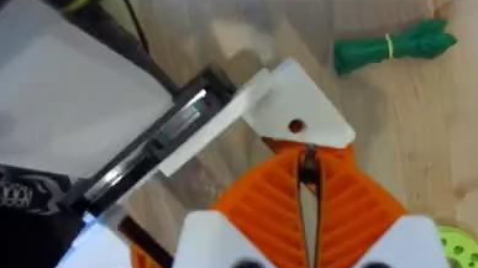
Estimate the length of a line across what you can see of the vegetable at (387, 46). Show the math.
Actual span ≈ 9.3 cm
Edge pixels: (335, 56), (450, 34)
Span in the image = √((450 − 335)² + (56 − 34)²) = 117 px
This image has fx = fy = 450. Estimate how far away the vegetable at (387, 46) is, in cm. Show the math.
Distance from the camera = focal length × actual span ÷ span in the image = 450 × 9.3 ÷ 117 = 35.8 cm
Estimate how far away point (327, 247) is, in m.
0.162
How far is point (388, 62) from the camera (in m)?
0.394
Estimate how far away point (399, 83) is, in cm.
40.0
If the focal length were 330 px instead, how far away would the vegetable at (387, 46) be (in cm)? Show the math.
Distance from the camera = focal length × actual span ÷ span in the image = 330 × 9.3 ÷ 117 = 26.2 cm
